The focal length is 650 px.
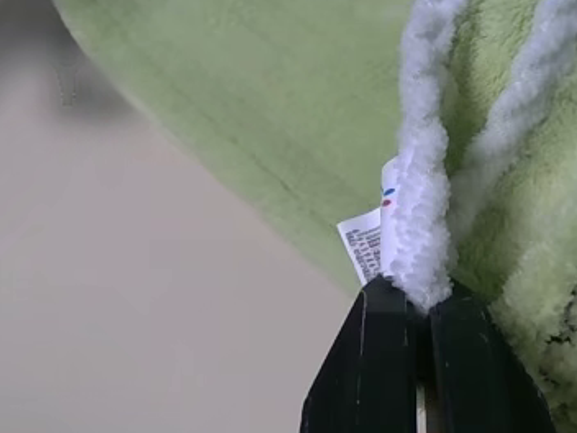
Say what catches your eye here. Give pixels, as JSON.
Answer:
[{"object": "small white label", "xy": [364, 241]}]

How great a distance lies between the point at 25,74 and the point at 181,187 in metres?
0.159

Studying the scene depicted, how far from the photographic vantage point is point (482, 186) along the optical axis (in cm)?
15.9

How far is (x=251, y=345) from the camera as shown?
0.697 ft

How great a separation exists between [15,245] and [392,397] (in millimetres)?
253

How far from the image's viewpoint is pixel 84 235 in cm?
28.0

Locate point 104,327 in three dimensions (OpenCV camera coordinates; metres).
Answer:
(-0.069, 0.042, 0.249)

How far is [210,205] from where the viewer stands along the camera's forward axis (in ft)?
0.826

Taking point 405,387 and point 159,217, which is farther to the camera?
point 159,217

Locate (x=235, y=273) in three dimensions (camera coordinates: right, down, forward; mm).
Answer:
(-18, 20, 230)

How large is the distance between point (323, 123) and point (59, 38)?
0.205m

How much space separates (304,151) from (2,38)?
25.9 cm

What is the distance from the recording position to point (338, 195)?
0.707 feet

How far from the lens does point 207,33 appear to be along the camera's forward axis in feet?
0.957

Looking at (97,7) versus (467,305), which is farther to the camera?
(97,7)

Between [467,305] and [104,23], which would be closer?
[467,305]

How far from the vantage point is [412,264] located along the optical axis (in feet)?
0.398

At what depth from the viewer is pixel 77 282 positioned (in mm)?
268
